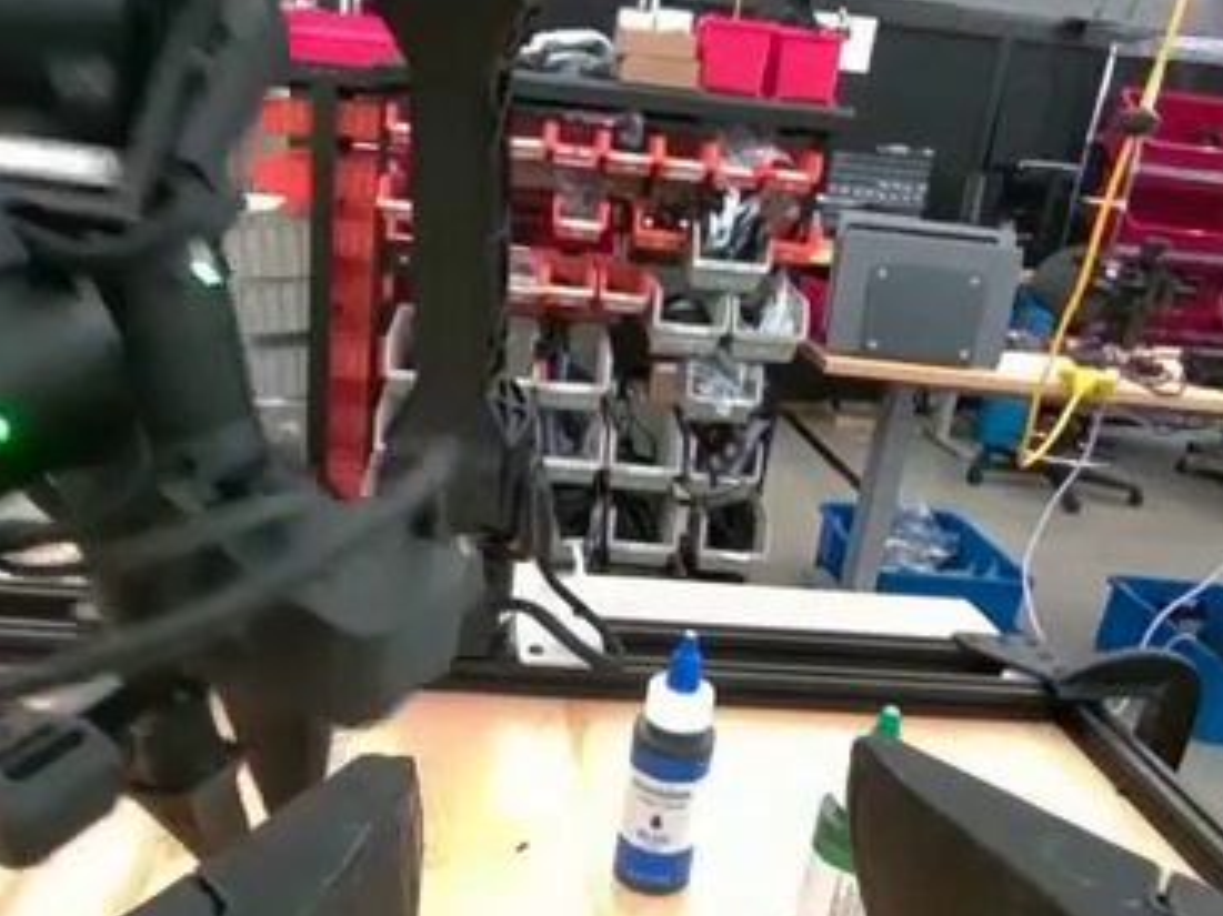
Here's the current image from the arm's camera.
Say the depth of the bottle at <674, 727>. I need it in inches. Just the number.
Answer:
17.0
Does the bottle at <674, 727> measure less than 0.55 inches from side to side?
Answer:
nope
